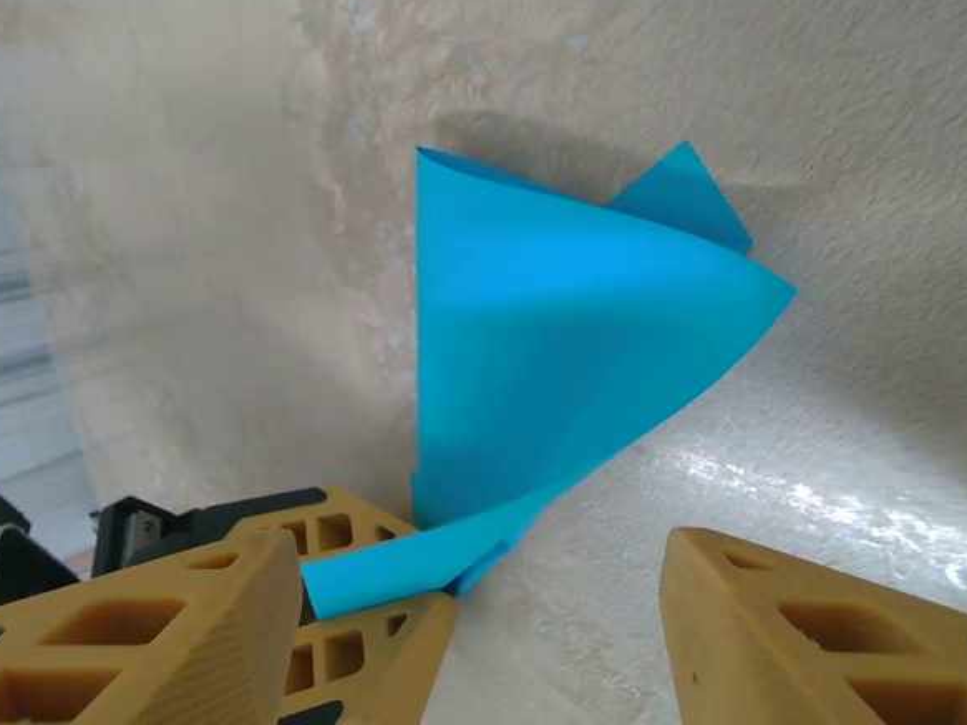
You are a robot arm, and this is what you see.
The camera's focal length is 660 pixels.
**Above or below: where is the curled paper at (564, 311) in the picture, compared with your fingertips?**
above

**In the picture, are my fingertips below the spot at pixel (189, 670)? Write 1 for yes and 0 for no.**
0

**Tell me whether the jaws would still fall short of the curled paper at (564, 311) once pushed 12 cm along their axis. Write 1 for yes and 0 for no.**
0

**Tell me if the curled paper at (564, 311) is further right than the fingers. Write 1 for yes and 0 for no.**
1

